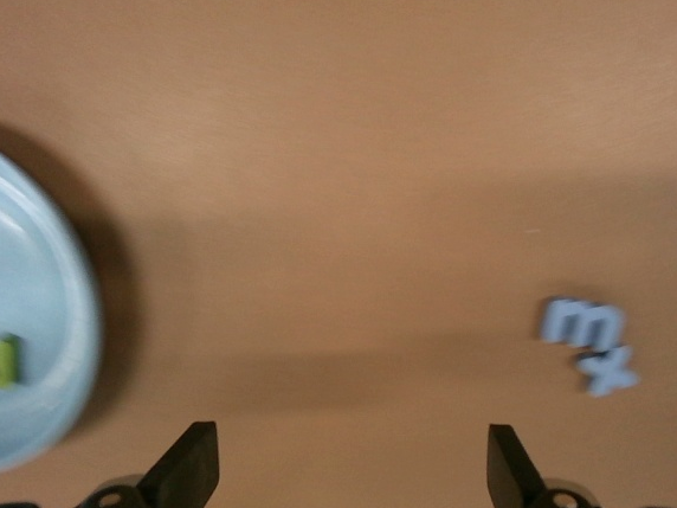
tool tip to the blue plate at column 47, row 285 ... 202 mm
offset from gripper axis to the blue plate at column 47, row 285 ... 174 mm to the left, then 49 mm up
